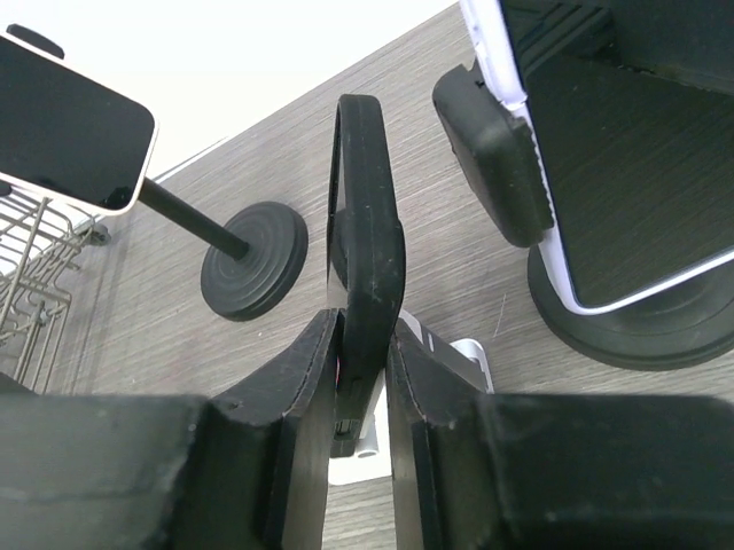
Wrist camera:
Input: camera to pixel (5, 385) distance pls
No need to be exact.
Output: approximately 263 millimetres
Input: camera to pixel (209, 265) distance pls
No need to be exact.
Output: approximately 400 millimetres
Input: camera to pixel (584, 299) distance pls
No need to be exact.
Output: approximately 122 millimetres
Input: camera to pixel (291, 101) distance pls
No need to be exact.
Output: approximately 482 millimetres
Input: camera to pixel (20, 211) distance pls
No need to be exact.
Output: approximately 500 millimetres
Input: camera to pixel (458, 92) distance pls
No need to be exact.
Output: approximately 82 millimetres
